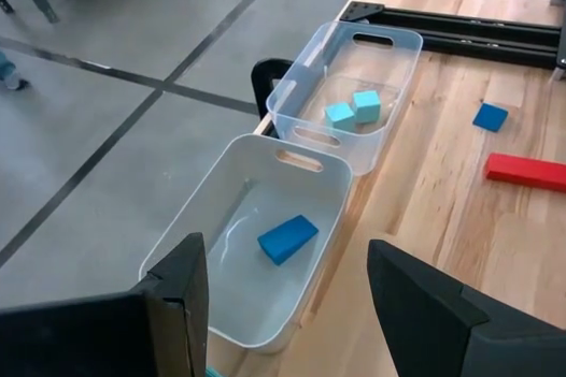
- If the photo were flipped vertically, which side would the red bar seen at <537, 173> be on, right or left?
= right
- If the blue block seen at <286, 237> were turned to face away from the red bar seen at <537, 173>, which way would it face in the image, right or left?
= left
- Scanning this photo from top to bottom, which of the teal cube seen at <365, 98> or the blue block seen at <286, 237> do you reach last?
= the blue block
